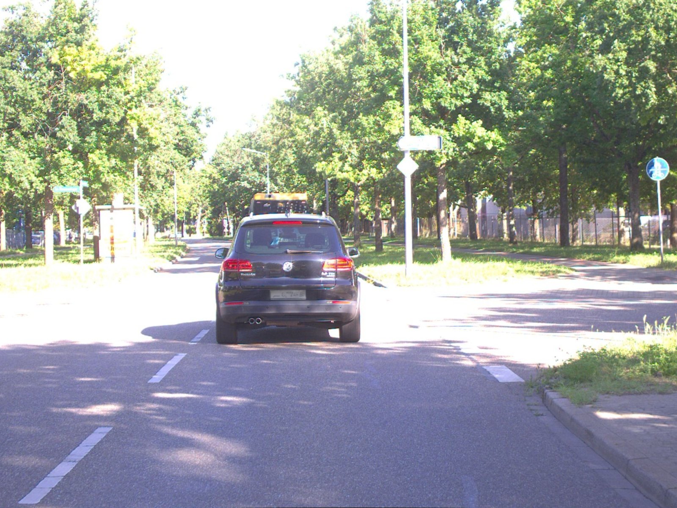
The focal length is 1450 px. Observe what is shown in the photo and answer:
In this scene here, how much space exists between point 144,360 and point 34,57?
32623 millimetres

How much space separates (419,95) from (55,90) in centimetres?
1257

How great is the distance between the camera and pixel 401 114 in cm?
4173

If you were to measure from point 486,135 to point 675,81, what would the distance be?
234 inches

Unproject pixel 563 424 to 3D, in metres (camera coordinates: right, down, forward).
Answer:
(1.78, 1.34, 11.46)

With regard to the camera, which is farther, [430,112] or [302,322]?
[430,112]

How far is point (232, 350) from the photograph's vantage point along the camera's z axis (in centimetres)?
1773

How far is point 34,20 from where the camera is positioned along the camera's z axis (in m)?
46.5

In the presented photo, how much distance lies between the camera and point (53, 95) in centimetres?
4755

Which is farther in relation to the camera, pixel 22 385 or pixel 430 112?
pixel 430 112

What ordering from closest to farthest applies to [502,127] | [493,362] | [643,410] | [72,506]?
[72,506]
[643,410]
[493,362]
[502,127]

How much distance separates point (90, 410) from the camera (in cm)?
1218

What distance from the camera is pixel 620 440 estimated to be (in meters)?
9.92

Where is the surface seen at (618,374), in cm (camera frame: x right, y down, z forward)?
(258, 110, 1333)

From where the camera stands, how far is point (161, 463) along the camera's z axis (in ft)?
31.2

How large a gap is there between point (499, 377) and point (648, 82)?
29.1 metres

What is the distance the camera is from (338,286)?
17.4 meters

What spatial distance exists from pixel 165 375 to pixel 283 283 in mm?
2896

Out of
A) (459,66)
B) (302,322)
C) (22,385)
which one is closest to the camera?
(22,385)

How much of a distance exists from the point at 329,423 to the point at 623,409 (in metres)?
2.32

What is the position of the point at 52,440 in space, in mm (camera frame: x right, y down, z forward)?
(-2082, 1347, 10566)

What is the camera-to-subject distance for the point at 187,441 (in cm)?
1040

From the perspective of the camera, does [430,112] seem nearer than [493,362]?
No
